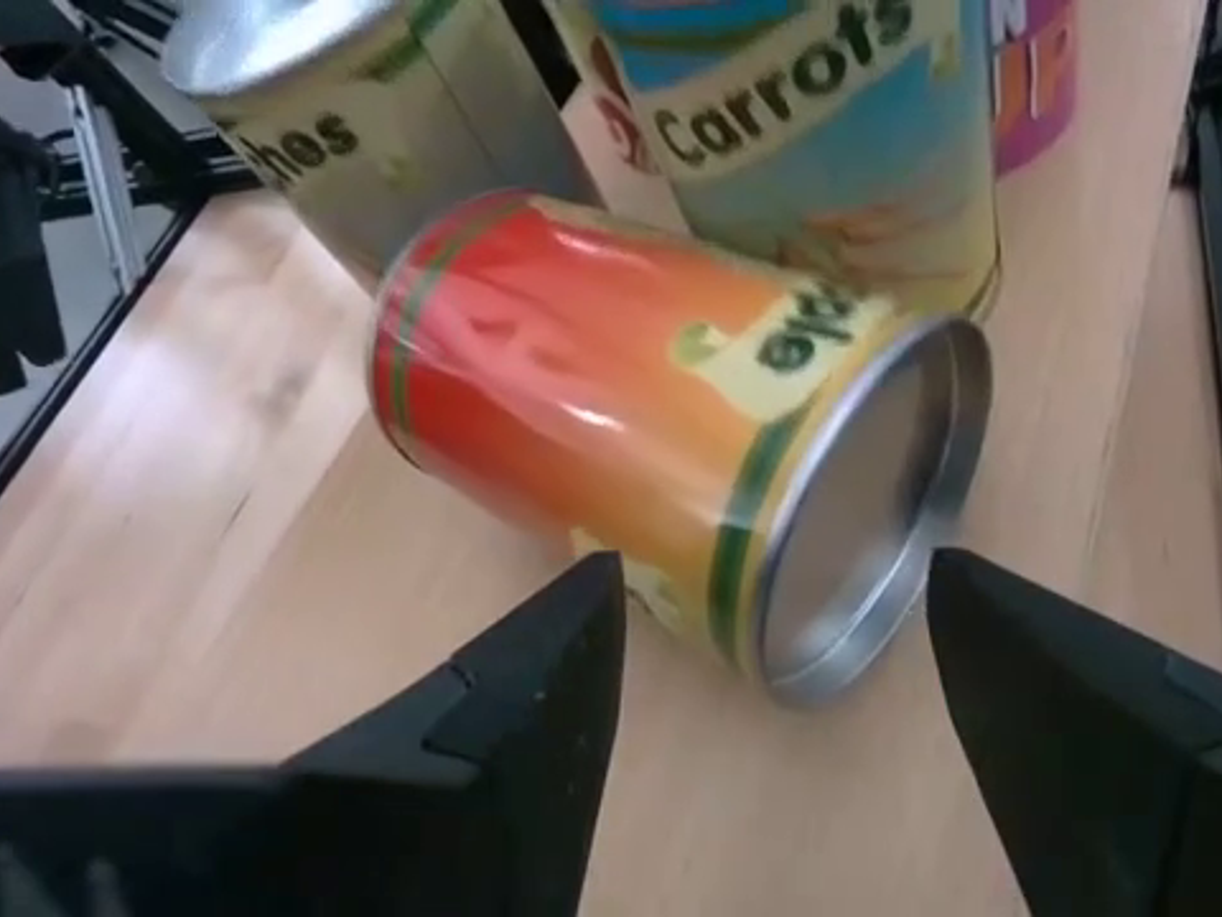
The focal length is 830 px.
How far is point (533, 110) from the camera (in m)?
0.181
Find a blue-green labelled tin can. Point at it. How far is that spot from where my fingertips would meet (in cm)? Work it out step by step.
Where the fingertips would meet: at (783, 600), depth: about 10.9 cm
Blue-green labelled tin can: at (810, 103), depth: about 13.2 cm
Forward = object depth - fingertip depth = 13.2 - 10.9 = 2.3 cm
Right of the fingertips: about 0.7 cm
Down from the fingertips: about -7.5 cm
Total distance = sqrt(forward^2 + right^2 + down^2) = sqrt(2.3^2 + 0.7^2 + (-7.5)^2) = 7.9 cm
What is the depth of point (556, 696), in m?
0.076
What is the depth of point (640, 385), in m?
0.129
